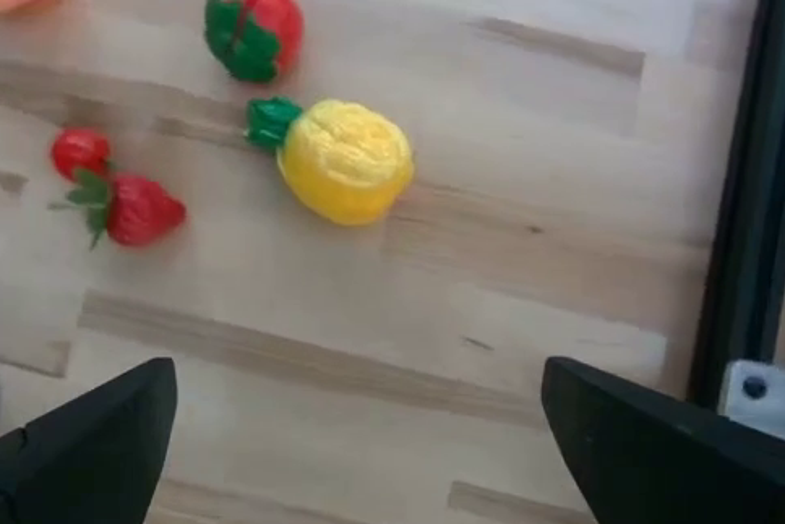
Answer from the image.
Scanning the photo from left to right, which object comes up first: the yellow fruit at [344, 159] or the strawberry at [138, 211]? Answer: The strawberry.
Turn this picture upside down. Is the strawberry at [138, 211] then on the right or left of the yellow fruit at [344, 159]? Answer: Right.
